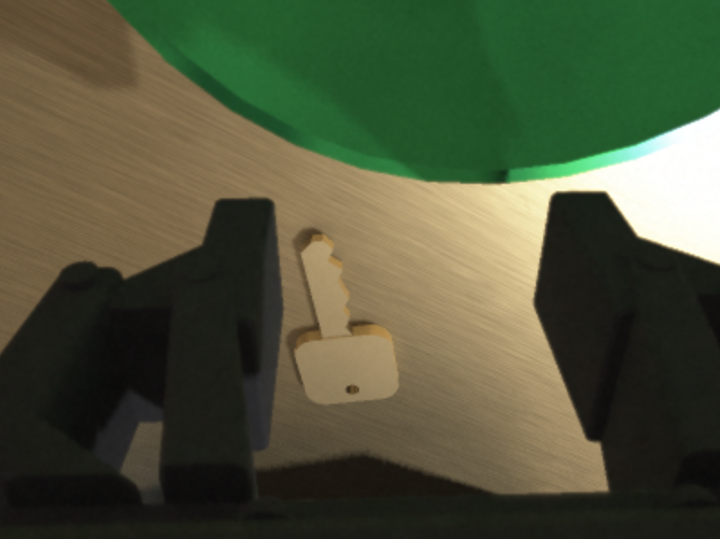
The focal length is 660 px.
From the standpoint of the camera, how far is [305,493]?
0.228 m

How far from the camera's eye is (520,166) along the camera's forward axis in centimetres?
11.7

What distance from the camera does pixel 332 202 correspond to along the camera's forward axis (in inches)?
5.95

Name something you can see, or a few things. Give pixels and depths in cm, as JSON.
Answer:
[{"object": "key", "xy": [338, 345], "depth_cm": 17.7}]

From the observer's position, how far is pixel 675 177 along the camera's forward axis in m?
0.148

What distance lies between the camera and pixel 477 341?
182mm

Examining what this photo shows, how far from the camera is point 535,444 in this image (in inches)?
8.34
